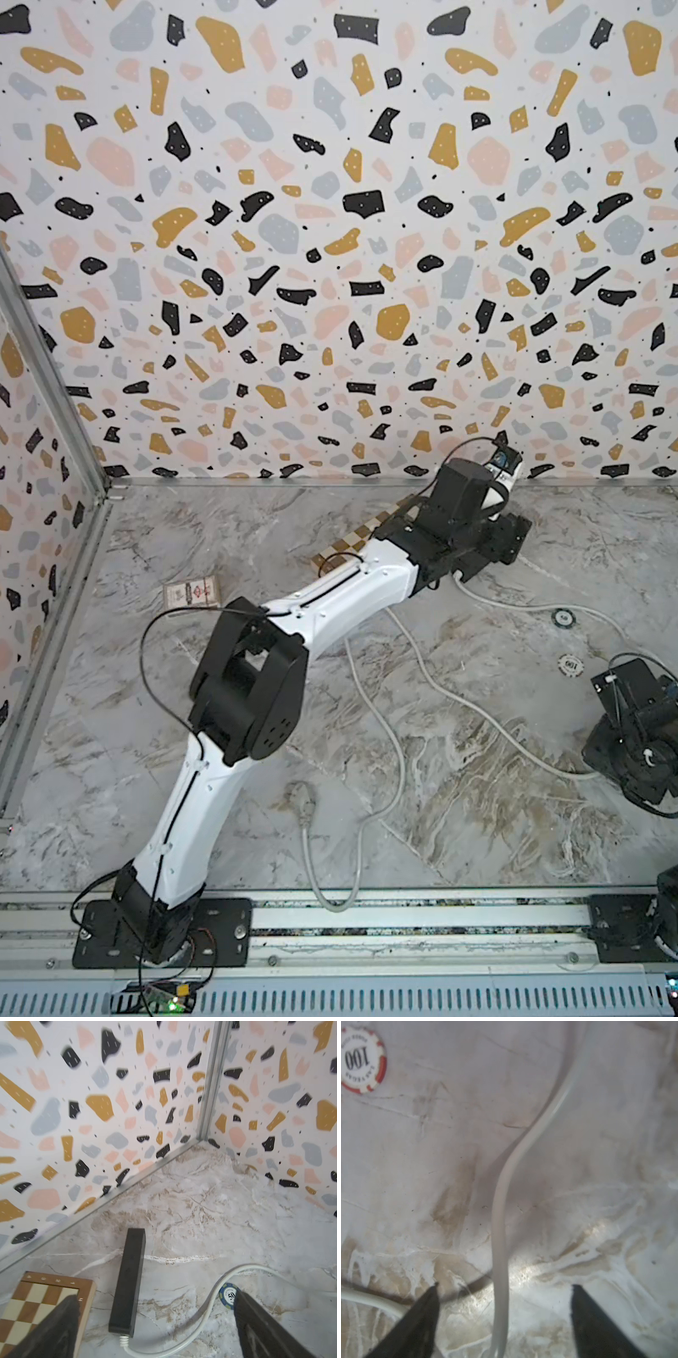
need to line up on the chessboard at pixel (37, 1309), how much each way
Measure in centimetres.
Just 18.3 centimeters to the left and 18.7 centimeters down.

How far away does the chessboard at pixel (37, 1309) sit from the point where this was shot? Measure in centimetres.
It's 28.8 centimeters away.

